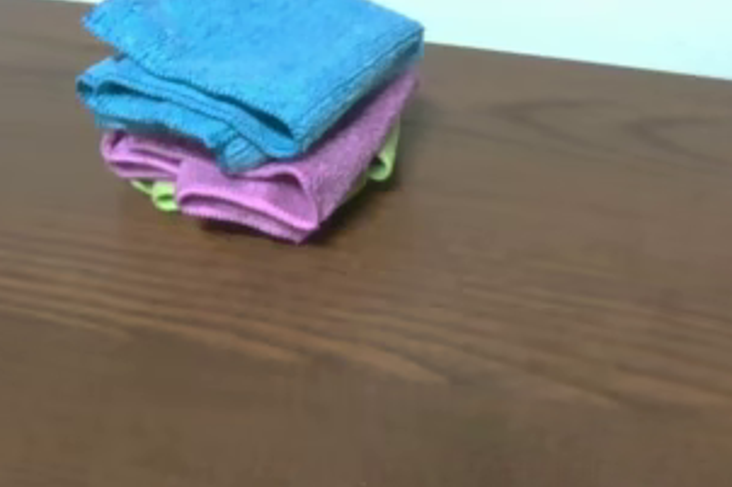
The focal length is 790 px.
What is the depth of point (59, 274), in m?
0.364
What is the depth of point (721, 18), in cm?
58.7
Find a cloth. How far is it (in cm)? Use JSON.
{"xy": [255, 47], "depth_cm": 37.8}
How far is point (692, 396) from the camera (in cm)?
33.2
